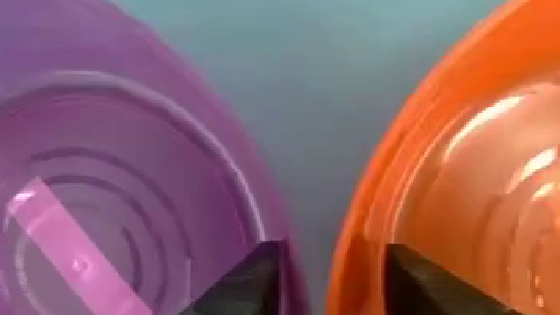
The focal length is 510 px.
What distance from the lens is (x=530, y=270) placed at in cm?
11.6

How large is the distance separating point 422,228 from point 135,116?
7.3cm

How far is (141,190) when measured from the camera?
0.125 metres

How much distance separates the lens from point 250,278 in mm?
84

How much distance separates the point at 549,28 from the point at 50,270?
0.427ft

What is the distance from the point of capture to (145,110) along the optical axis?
12.3 cm

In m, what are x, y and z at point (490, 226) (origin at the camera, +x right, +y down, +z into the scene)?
(0.049, 0.016, 0.117)

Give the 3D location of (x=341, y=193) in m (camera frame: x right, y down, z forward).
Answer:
(0.015, 0.009, 0.121)

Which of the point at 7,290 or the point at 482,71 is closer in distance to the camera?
the point at 482,71

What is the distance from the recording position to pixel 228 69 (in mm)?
121

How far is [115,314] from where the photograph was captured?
128 mm

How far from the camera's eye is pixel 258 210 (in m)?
0.122

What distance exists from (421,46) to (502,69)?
0.018 m

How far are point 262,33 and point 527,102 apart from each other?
0.063 meters

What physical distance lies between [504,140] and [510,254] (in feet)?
0.088

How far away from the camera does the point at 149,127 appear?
4.87 inches

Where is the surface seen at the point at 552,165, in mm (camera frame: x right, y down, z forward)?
(63, 2, 116)

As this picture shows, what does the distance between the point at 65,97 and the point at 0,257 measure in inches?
1.77

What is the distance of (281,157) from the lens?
0.396 feet
